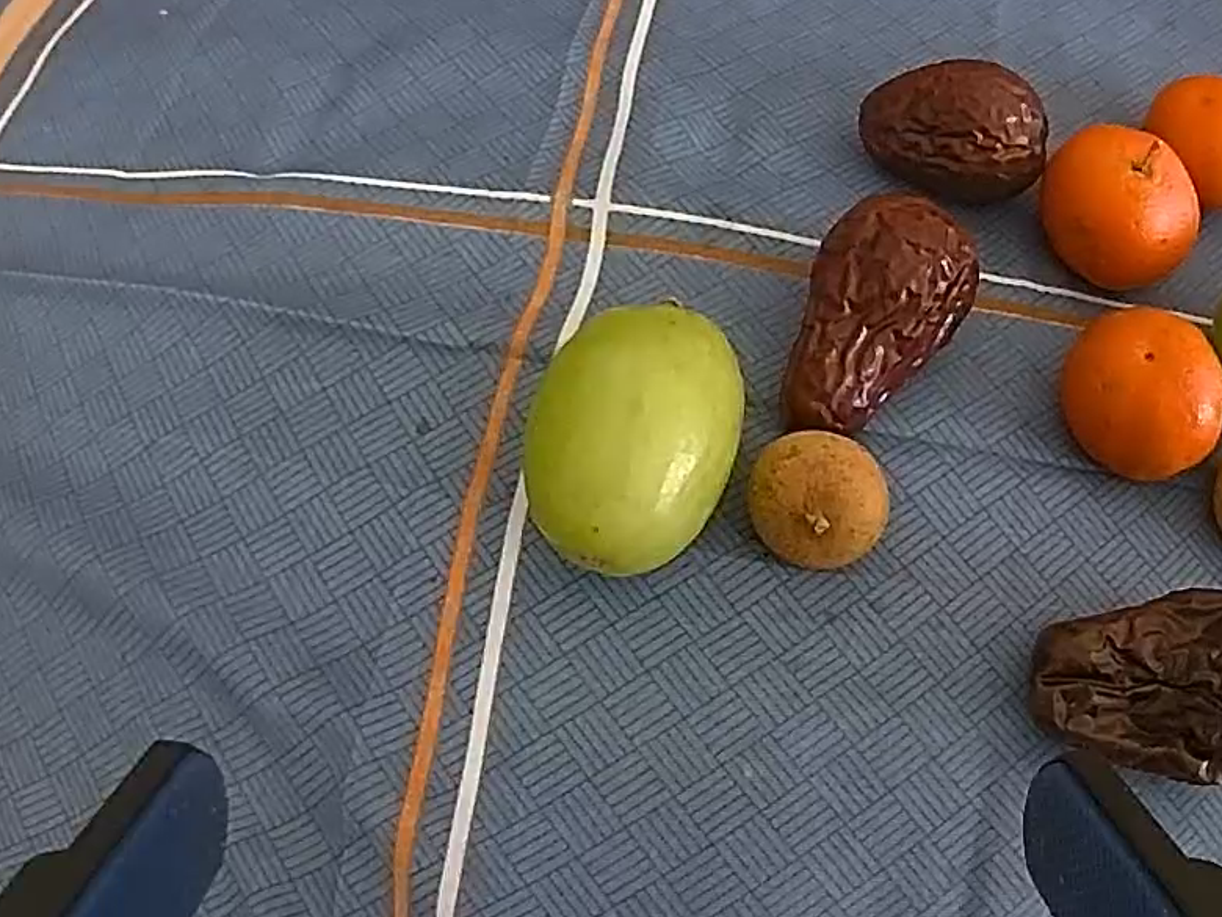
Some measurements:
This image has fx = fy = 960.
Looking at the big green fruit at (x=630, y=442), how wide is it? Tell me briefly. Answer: The estimated width of the big green fruit at (x=630, y=442) is 0.036 meters.
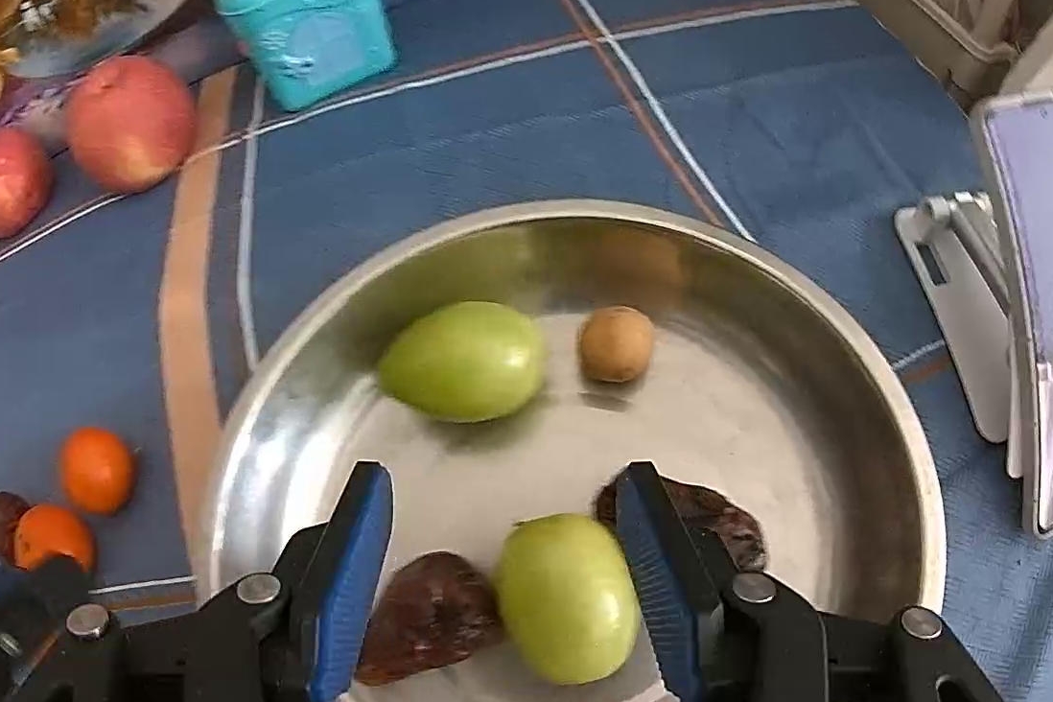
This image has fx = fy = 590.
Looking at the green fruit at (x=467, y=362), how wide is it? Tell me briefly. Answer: The estimated width of the green fruit at (x=467, y=362) is 0.053 meters.
